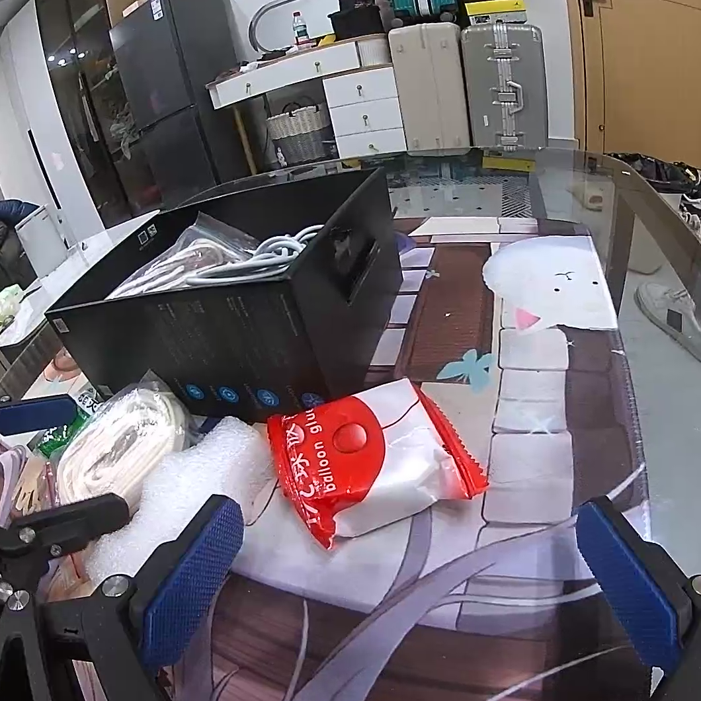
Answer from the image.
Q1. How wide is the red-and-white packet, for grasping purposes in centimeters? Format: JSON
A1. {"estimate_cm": 6.4}

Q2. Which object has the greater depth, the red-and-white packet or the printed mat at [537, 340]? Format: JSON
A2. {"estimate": "printed mat"}

